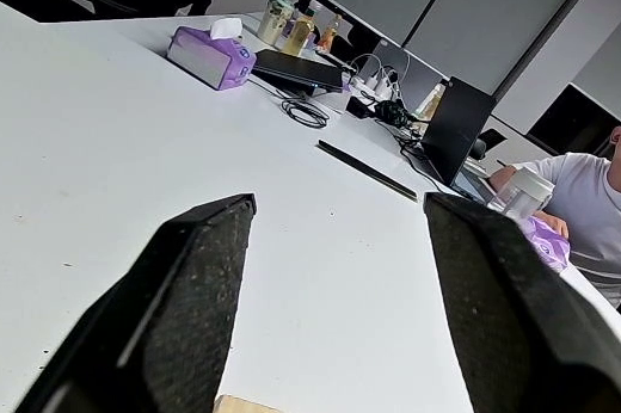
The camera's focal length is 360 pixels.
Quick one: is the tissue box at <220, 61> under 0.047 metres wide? no
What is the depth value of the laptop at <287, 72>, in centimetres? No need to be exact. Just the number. 77
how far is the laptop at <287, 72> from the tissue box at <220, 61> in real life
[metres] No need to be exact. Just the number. 0.25
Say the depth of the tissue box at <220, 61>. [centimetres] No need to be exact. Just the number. 54
